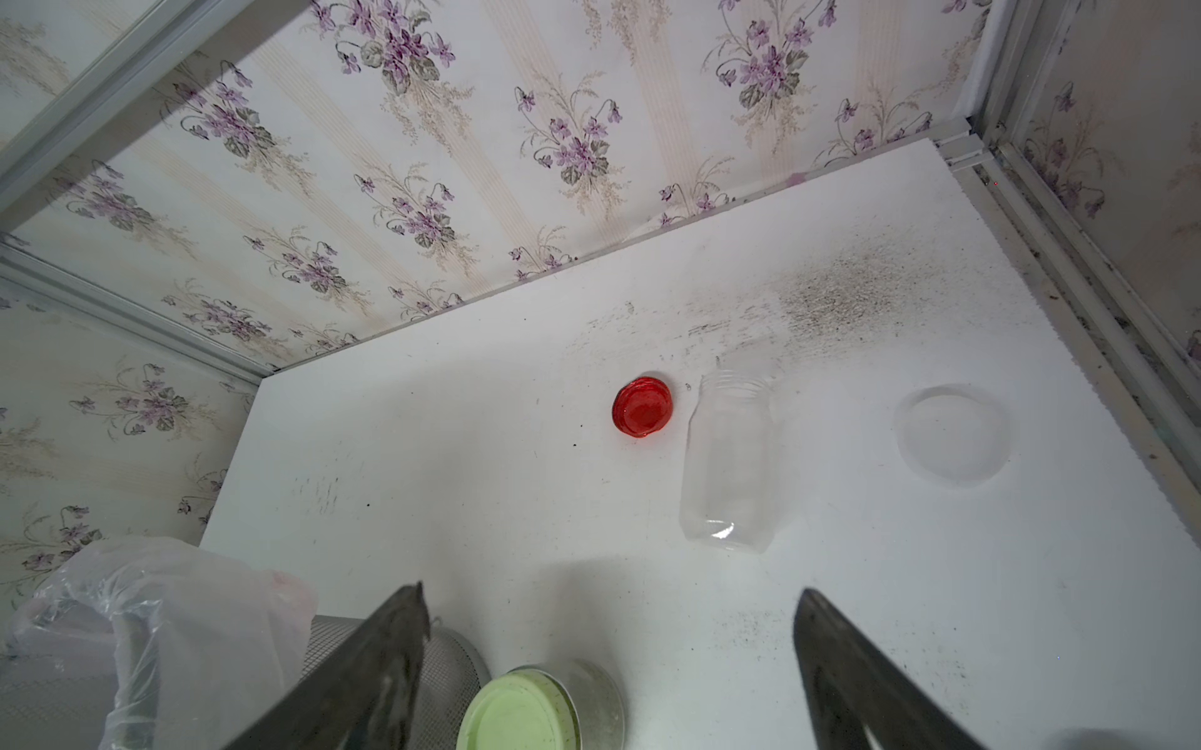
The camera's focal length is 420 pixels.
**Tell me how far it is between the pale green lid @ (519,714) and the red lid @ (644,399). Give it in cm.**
26.9 cm

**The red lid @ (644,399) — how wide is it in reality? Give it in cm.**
6.5 cm

